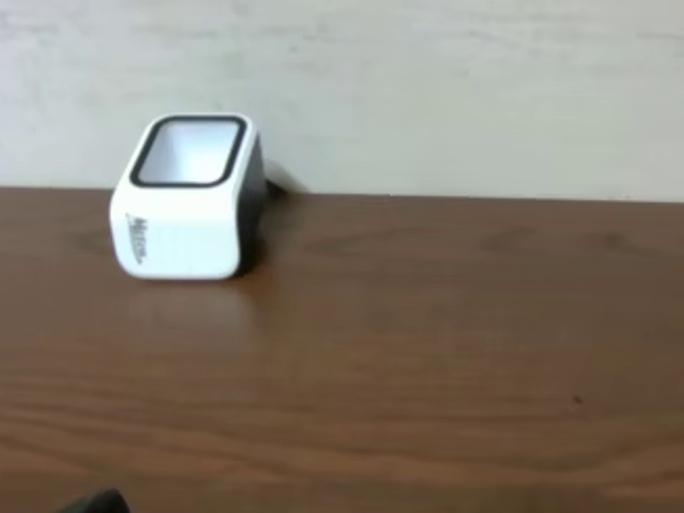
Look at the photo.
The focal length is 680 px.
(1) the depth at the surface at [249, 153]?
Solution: The depth is 0.508 m.
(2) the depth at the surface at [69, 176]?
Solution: The depth is 0.682 m.
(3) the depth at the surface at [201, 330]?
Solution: The depth is 0.449 m.
